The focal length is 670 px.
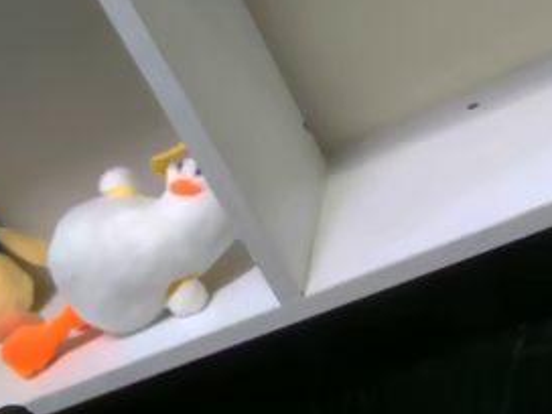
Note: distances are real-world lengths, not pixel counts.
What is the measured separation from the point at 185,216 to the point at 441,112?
0.676ft

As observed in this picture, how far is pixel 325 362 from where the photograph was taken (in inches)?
16.80

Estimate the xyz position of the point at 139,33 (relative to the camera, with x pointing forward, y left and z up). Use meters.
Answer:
(0.281, 0.055, 0.071)

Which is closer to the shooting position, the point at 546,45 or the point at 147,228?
the point at 147,228

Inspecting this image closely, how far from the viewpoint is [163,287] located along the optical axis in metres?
0.366

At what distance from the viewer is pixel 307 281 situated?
335 mm

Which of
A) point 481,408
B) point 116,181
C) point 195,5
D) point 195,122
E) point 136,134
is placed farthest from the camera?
point 136,134

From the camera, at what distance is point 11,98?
475mm

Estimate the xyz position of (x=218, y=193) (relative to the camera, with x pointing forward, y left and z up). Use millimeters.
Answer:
(306, 25, 6)

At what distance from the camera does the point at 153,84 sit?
11.37 inches

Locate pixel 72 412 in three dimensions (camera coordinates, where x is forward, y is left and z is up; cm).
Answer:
(53.4, 15.6, -16.0)

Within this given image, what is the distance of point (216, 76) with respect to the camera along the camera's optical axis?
0.336m

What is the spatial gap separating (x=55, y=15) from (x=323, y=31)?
0.570ft

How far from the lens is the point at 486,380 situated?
1.116 feet

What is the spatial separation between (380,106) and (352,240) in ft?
0.548

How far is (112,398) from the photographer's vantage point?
523mm

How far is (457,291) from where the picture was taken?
0.422m

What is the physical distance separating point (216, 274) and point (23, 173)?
0.193 meters

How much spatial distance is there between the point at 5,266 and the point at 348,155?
0.251 m

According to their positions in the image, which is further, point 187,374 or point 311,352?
point 187,374

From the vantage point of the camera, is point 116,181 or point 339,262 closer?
point 339,262

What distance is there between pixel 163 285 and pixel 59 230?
0.218ft

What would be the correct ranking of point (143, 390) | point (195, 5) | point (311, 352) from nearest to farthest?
point (195, 5)
point (311, 352)
point (143, 390)
